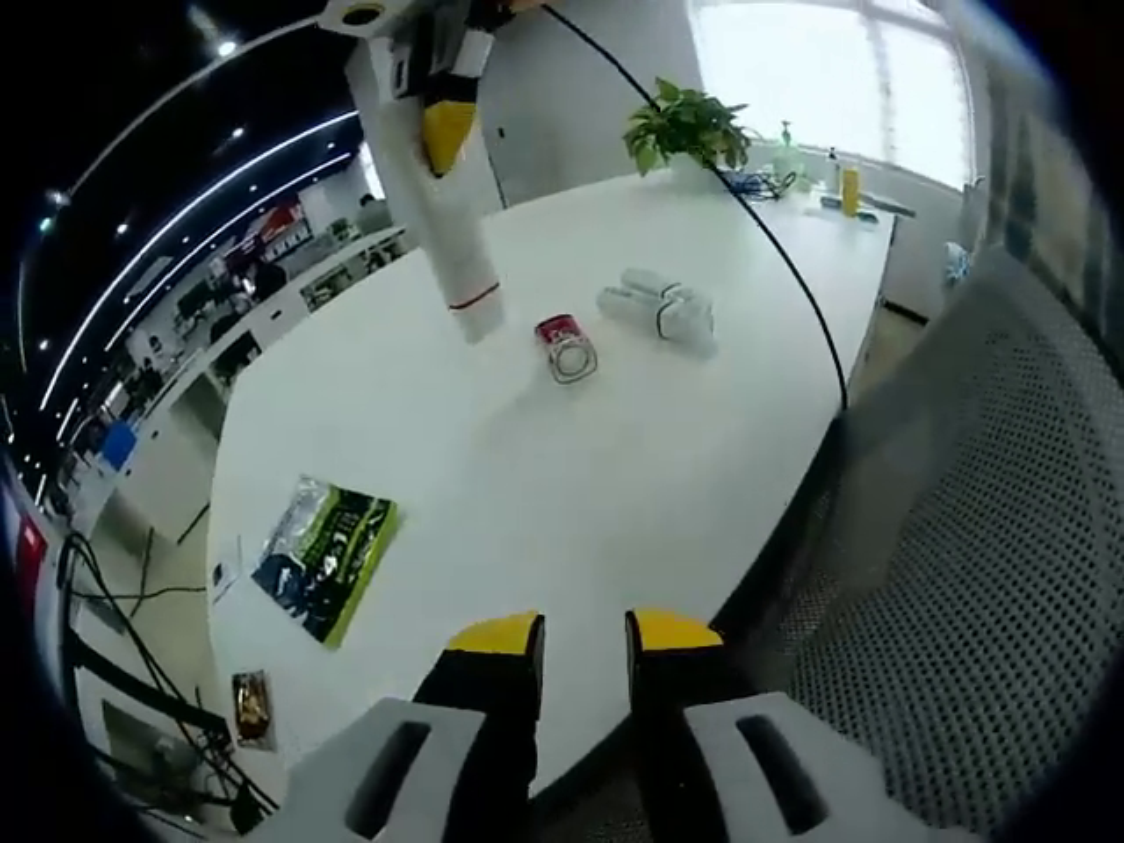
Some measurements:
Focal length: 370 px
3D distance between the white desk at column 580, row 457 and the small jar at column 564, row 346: 3.8 inches
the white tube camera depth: 6.8 inches
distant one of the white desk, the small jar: The small jar
